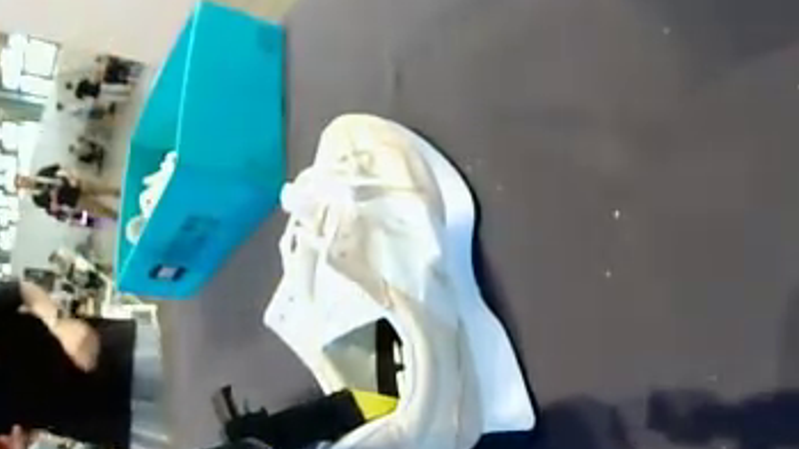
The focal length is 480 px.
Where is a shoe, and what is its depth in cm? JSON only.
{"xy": [376, 246], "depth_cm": 27.0}
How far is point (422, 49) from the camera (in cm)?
38.8
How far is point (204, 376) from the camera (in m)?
0.672
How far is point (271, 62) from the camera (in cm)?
56.8
